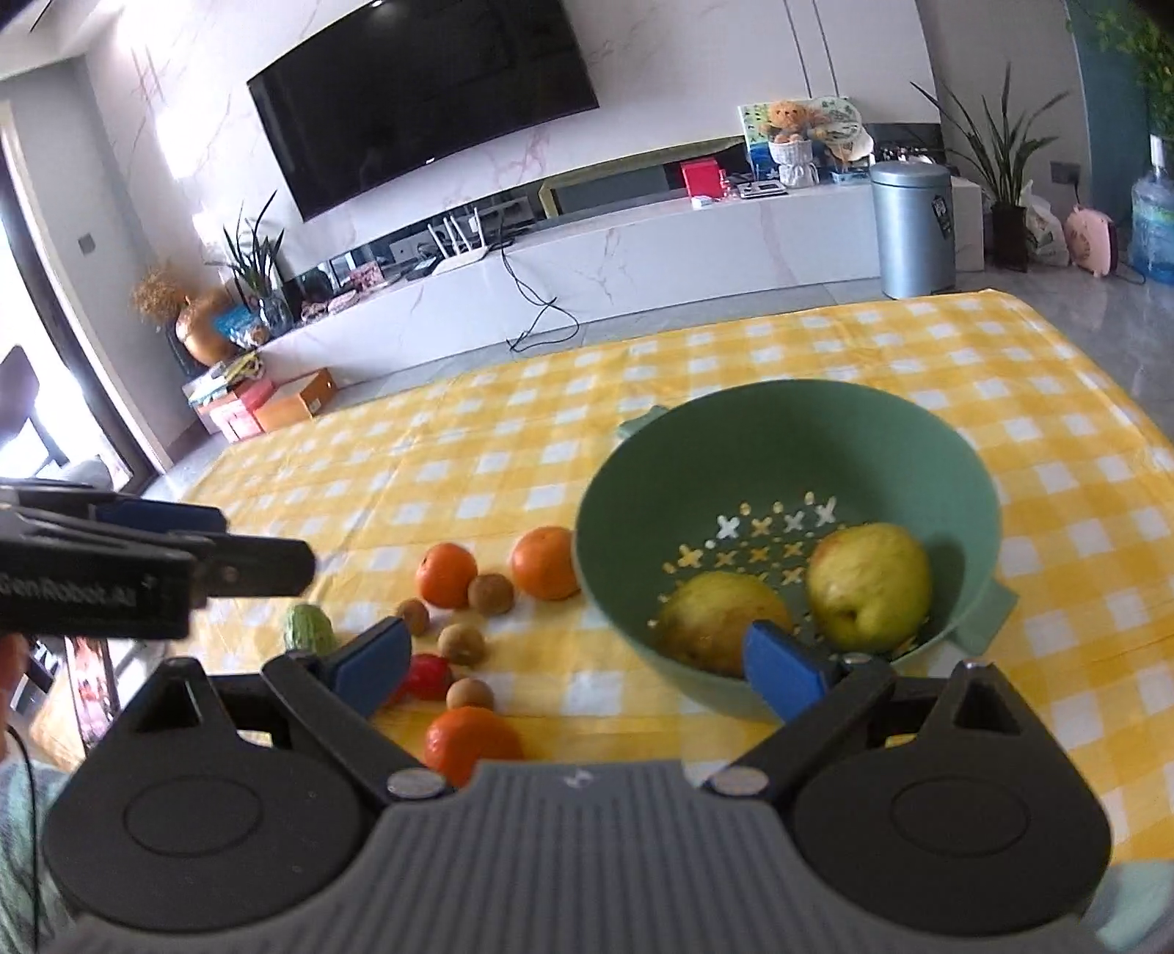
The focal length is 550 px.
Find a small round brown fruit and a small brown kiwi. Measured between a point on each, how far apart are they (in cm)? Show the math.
Small round brown fruit: pixel (491, 594), depth: about 33.2 cm
Small brown kiwi: pixel (462, 643), depth: about 30.6 cm
Gap in the image plane: about 2.8 cm
Depth gap = 33.2 - 30.6 = 2.6 cm
Distance = sqrt(gap in the image plane^2 + depth gap^2) = sqrt(2.8^2 + 2.6^2) = 3.8 cm
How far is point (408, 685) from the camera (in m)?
0.296
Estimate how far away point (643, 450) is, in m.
0.304
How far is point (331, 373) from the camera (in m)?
2.073
